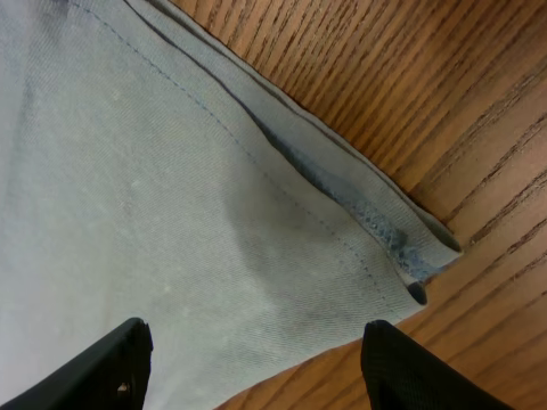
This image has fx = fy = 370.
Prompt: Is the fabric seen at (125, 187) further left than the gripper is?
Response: yes

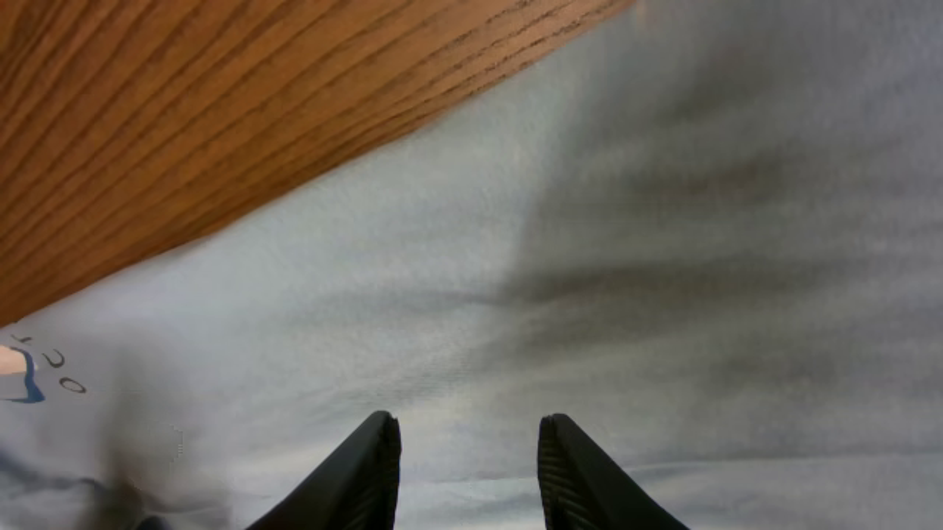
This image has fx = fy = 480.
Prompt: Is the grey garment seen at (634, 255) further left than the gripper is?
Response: no

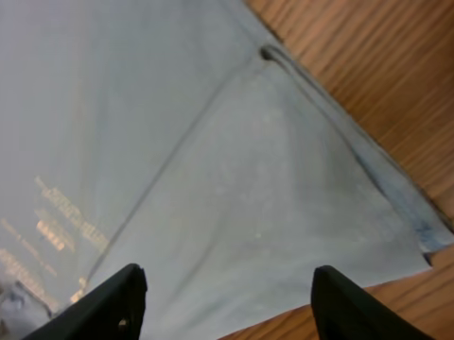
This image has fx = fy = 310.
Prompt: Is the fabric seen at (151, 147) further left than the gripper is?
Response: yes

